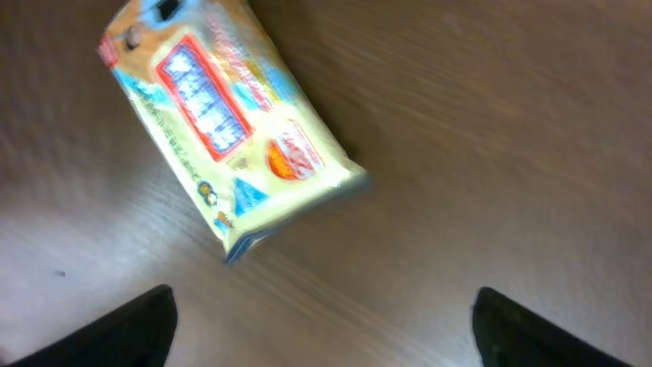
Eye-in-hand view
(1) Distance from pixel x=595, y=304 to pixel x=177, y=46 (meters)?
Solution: 0.326m or so.
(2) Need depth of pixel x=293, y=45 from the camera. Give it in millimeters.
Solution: It's about 249mm away.
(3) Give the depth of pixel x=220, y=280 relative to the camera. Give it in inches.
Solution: 11.7in from the camera.
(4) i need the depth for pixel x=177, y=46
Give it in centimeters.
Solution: Around 23.9cm.
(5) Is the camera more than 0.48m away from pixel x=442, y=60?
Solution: no
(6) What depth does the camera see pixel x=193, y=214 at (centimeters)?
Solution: 29.9cm.
